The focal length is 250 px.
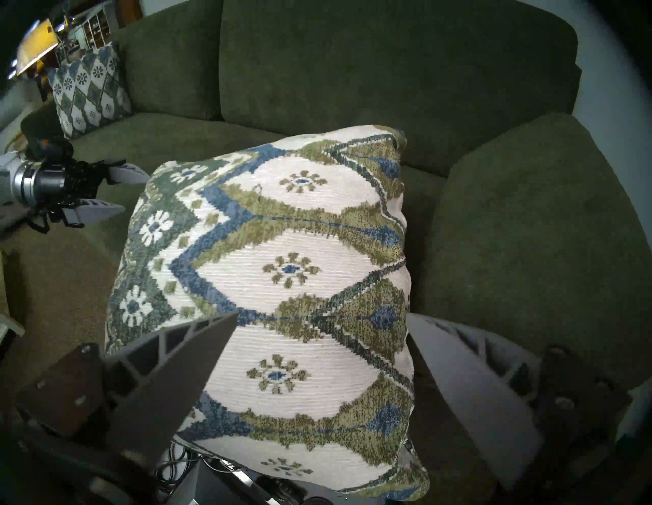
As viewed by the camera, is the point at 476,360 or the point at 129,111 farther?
the point at 129,111

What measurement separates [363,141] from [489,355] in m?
0.242

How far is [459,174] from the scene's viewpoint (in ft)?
1.484

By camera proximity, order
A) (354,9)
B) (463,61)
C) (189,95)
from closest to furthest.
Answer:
(463,61) < (354,9) < (189,95)

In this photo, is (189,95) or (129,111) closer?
(189,95)

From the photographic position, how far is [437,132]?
0.536 metres

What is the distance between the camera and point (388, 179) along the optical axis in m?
0.255

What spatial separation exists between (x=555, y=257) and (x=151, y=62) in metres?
1.338

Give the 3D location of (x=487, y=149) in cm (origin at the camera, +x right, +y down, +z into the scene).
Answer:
(30.9, -18.9, 42.4)

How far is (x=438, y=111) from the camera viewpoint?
512 mm

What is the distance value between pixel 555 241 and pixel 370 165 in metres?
0.196

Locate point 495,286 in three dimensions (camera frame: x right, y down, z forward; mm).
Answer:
(169, 35, 225)

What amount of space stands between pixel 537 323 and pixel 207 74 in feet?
3.484

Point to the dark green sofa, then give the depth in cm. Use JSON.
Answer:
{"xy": [351, 71], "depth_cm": 56.0}

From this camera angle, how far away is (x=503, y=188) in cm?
30.2

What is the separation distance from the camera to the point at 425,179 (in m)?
0.587

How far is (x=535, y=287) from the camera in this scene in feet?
0.651

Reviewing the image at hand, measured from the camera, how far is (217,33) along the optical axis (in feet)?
2.269

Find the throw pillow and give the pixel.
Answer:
(293, 275)
